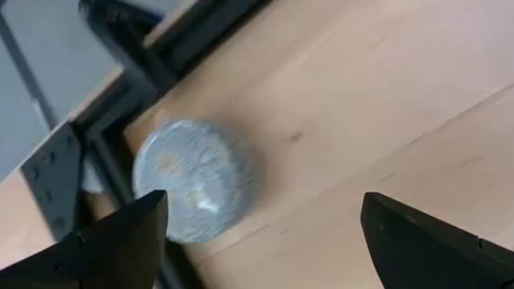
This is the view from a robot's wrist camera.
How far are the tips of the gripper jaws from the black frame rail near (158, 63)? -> around 4.7 inches
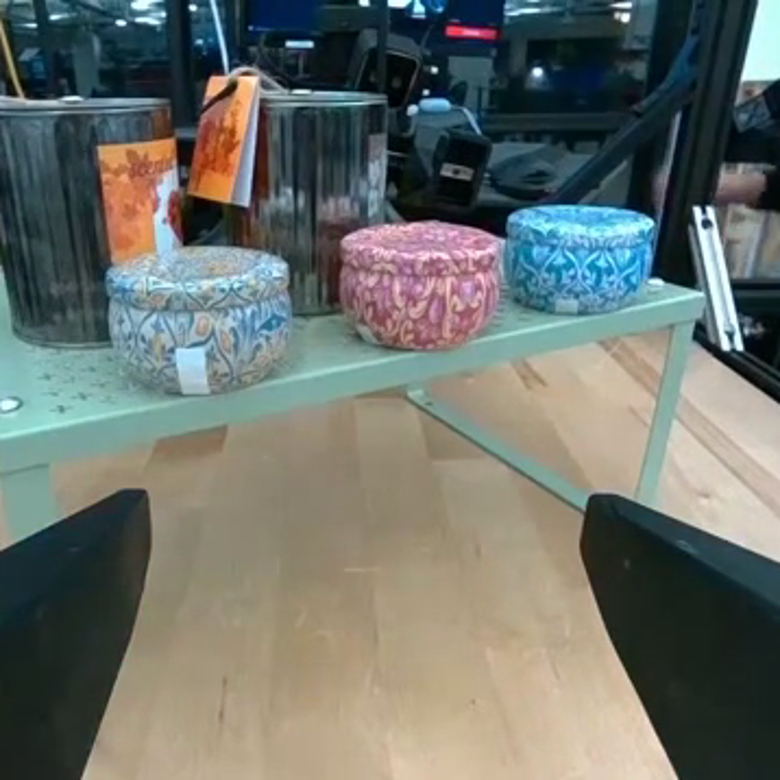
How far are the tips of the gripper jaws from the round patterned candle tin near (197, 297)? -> around 4.9 inches
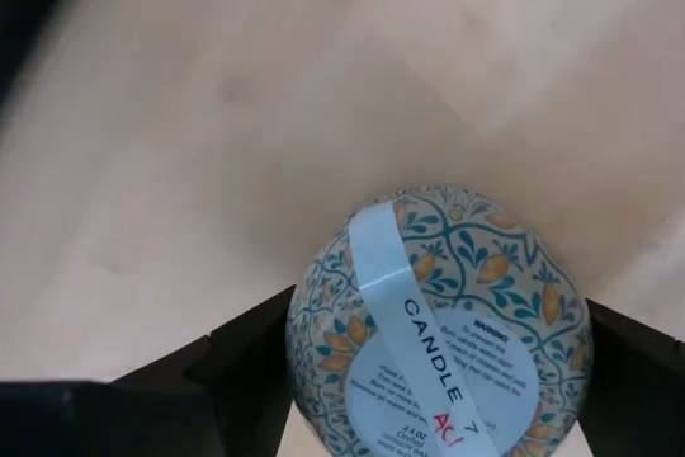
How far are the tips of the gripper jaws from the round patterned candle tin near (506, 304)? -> around 1.6 inches
